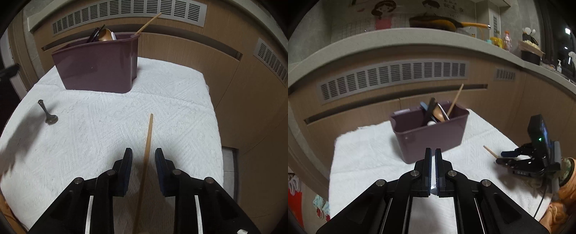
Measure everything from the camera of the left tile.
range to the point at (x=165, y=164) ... 9.1 centimeters
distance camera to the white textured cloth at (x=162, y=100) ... 19.7 centimeters
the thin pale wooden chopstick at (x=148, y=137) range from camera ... 15.5 centimeters
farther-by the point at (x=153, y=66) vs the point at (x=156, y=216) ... 18.8 centimeters
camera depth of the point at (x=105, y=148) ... 14.2 centimeters
